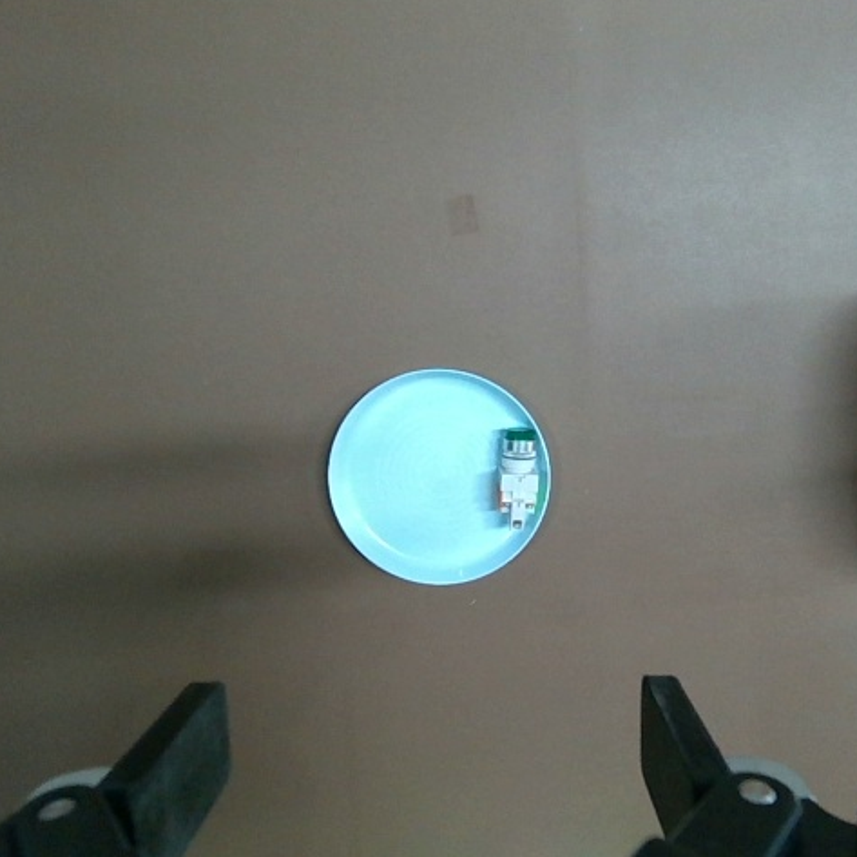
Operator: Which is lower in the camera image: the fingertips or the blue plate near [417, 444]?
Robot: The fingertips.
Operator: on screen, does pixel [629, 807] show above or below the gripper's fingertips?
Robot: Below.
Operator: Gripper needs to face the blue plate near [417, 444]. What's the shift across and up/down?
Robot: 0.045 m to the left, 0.012 m up.
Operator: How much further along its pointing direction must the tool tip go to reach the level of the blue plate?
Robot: 0.431 m.
